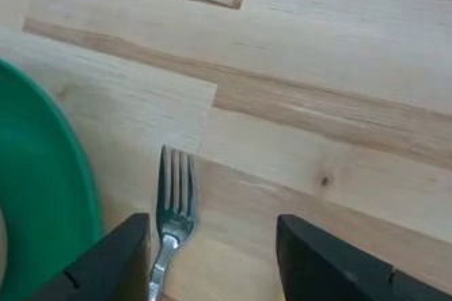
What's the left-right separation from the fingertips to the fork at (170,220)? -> Approximately 19 mm left.
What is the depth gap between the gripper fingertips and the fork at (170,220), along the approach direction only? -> Still 144 mm.
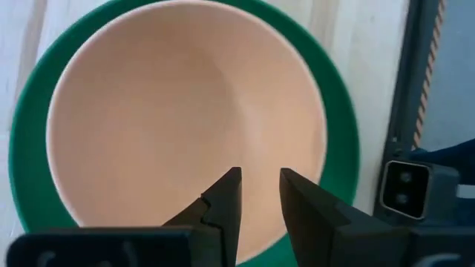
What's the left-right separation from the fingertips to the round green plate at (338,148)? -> Approximately 74 mm right.
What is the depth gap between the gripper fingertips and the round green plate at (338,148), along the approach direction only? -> Still 93 mm.
